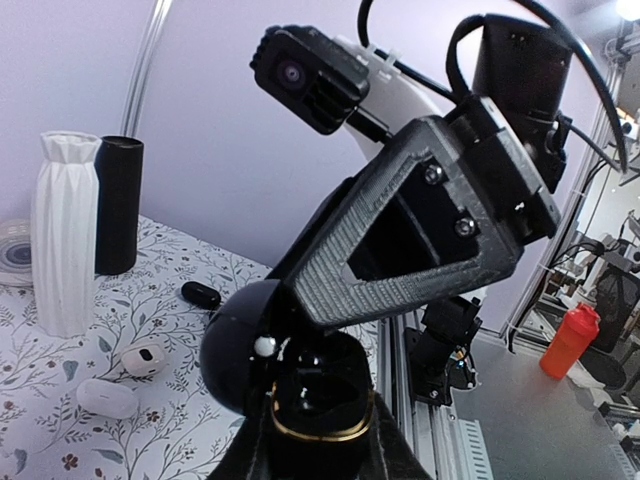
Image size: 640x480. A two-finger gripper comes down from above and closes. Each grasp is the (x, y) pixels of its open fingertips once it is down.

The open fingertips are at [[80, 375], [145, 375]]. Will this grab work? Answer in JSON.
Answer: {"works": false, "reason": "finger_hits_object"}

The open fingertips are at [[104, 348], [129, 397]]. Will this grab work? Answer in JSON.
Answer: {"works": false, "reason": "misses"}

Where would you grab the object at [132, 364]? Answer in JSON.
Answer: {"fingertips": [[116, 351], [171, 377]]}

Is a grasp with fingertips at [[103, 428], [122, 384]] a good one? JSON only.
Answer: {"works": true}

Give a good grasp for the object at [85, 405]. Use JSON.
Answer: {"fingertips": [[71, 395], [144, 411]]}

